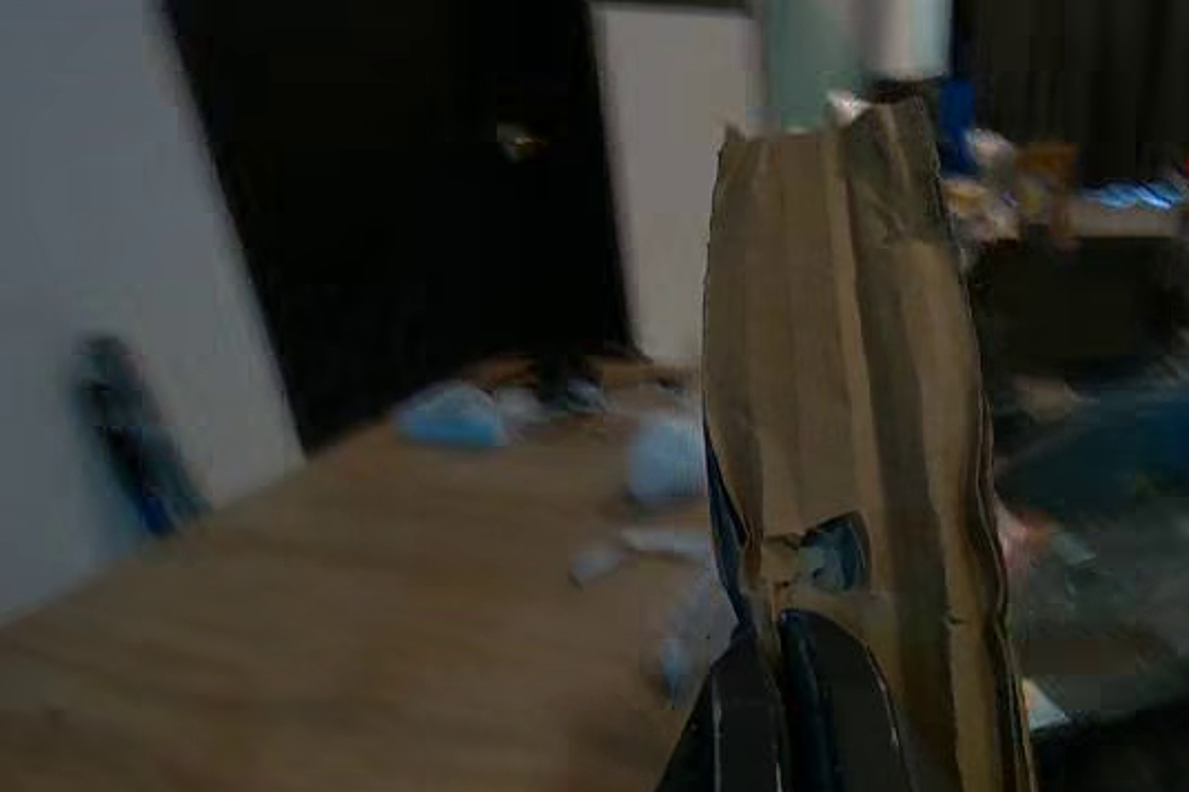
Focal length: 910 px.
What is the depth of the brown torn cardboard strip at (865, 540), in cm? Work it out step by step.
Actual size: about 3.5 cm
Opposite edges: (742, 561), (992, 520)
Size in pixels = sqrt((992 - 742)^2 + (561 - 520)^2) = 253 px
Distance = focal length * actual size / size in pixels = 910 * 3.5 / 253 = 12.6 cm
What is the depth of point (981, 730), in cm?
11.8
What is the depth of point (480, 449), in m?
0.599
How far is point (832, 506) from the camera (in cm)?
12.9
